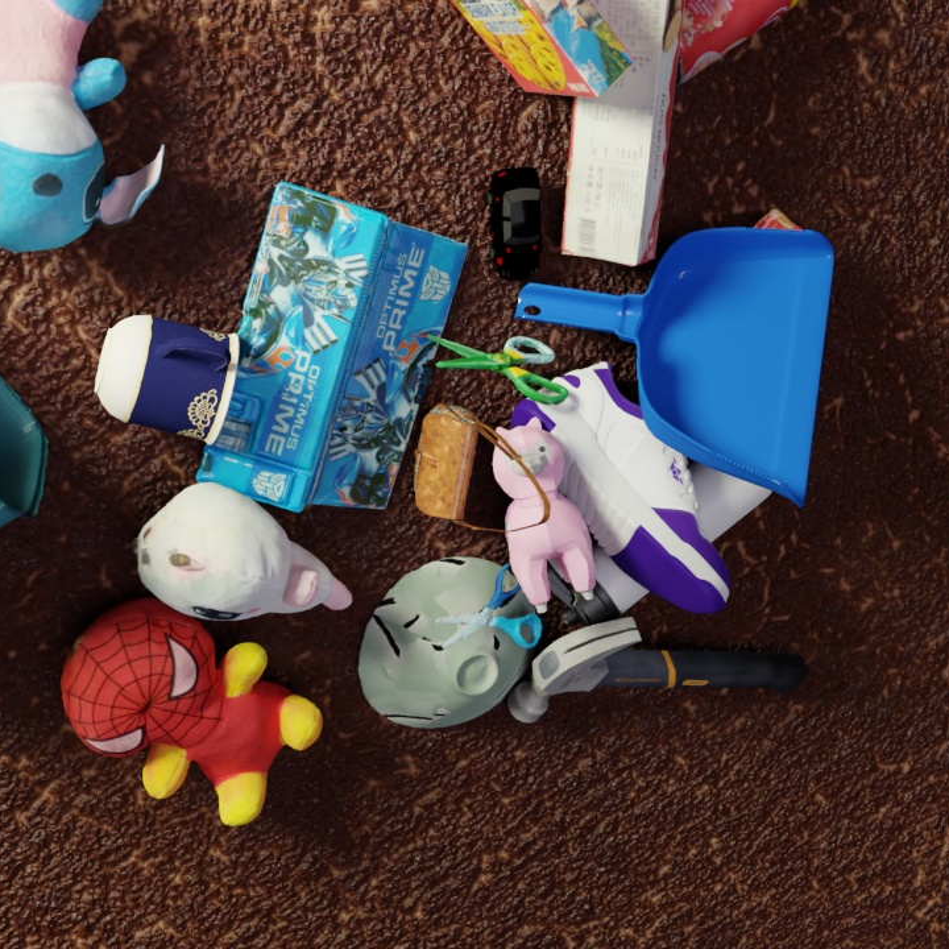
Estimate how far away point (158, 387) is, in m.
0.846
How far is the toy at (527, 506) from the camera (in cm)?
101.3
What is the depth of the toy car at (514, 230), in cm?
98.5
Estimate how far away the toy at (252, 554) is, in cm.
94.7
